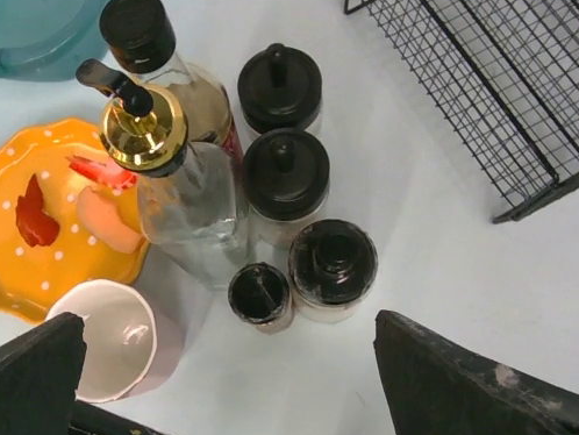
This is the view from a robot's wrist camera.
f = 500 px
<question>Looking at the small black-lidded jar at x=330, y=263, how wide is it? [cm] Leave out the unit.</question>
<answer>5.7</answer>
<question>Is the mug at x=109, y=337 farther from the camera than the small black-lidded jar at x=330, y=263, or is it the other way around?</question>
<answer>mug</answer>
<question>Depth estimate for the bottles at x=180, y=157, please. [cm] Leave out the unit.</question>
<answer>20.4</answer>
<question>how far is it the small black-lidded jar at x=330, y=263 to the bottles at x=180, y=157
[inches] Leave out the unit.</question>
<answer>5.8</answer>
